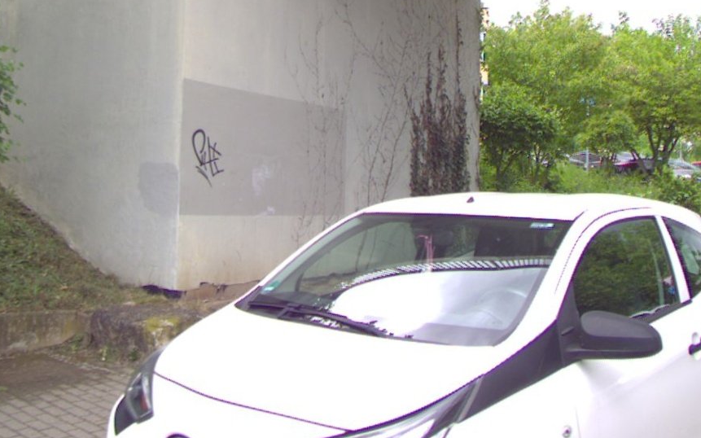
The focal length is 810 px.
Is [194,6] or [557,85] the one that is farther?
[557,85]

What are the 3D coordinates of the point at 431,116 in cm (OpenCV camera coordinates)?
(100, -127, 1047)

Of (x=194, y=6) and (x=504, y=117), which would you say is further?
(x=504, y=117)

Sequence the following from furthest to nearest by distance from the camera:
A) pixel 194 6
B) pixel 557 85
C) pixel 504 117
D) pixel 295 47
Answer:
pixel 557 85 → pixel 504 117 → pixel 295 47 → pixel 194 6

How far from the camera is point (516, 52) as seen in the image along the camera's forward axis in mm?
14810

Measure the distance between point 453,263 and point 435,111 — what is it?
6.04 m

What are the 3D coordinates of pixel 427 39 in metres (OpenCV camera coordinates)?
(0.96, -2.21, 10.41)

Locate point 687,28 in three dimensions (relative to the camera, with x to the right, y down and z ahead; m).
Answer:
(7.39, -4.10, 18.89)

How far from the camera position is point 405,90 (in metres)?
10.0

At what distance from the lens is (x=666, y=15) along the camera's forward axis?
1940cm

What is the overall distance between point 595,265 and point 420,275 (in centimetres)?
101

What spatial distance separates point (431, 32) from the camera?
10493 millimetres

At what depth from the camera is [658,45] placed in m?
20.0

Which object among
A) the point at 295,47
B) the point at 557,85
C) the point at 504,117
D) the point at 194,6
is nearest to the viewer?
the point at 194,6

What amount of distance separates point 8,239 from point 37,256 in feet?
1.20

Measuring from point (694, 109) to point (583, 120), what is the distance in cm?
420

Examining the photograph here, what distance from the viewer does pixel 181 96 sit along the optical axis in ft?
23.1

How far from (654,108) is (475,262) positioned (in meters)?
17.6

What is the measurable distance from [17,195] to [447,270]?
5656mm

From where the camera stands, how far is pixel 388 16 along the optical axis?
31.8ft

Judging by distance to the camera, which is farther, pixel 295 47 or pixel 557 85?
pixel 557 85

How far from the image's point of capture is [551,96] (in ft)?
50.1

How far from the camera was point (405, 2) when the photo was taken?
394 inches
